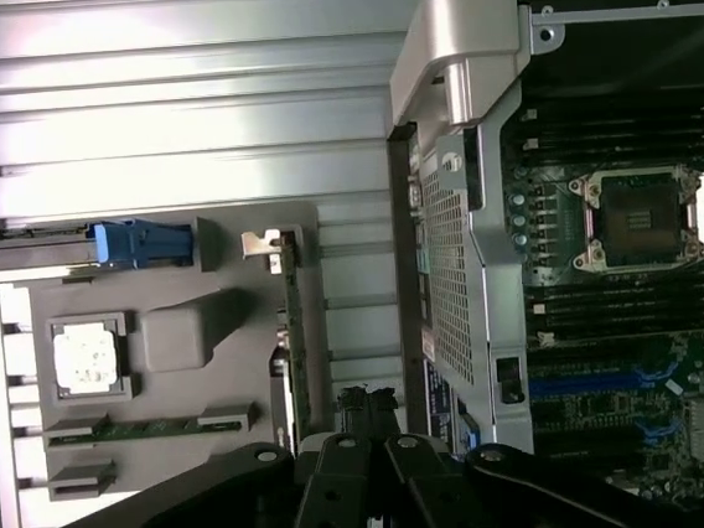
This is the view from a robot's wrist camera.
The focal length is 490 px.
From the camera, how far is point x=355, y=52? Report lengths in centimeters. 36.7 cm or so.
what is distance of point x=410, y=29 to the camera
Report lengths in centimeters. Its depth is about 23.7 cm.
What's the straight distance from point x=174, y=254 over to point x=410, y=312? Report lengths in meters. About 0.170 m.
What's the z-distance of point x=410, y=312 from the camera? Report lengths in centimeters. Approximately 35.9 cm.
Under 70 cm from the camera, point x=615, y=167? yes
